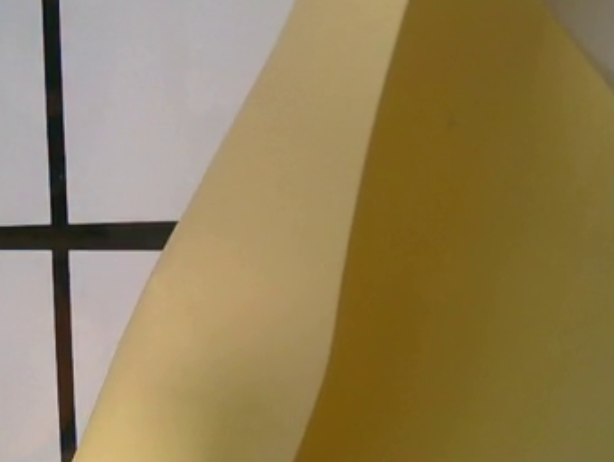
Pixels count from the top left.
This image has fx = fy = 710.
What's the distance from my viewpoint to the paper at 491,319? Reply in plain English. Maybe 2.9 inches.
How far is it from the point at 334,51 over to the paper at 491,319? Reply in plain English. About 1.3 inches.
The point at 395,453 or the point at 17,106: which one is nearer the camera? Reply in plain English. I'd say the point at 395,453.
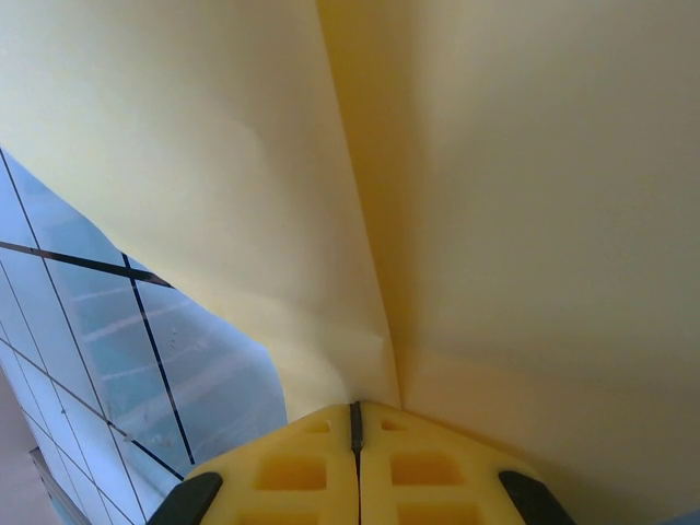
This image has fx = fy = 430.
What's the distance from my viewpoint to the paper at 491,165? Reply in plain English. Maybe 2.3 inches.
How far is it from the point at 447,304 over to the paper at 491,165? Reply in plain English. About 0.9 inches.
The point at 33,276 or the point at 66,462: which one is nearer the camera? Reply in plain English. I'd say the point at 33,276.
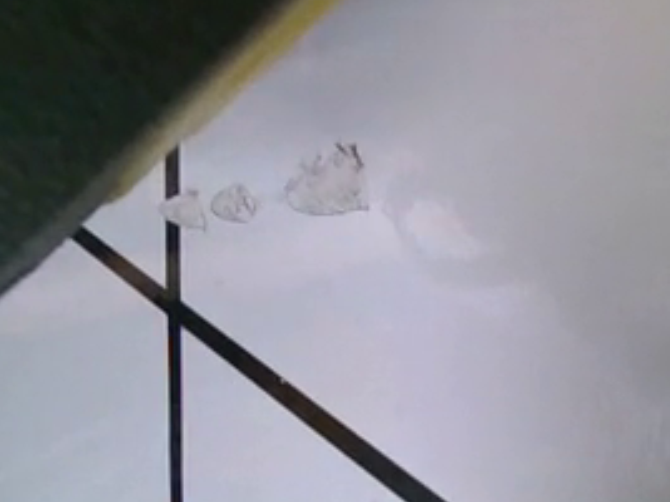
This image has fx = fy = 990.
What's the distance from my viewpoint to the point at 533,264? Reply in plain English. Maybe 3.5 inches.
How far is it from the point at 538,282 over to the point at 473,392? Reply in plain English. About 0.6 inches.
The point at 204,450 or the point at 473,392: which one is nearer the camera? Reply in plain English. I'd say the point at 473,392.
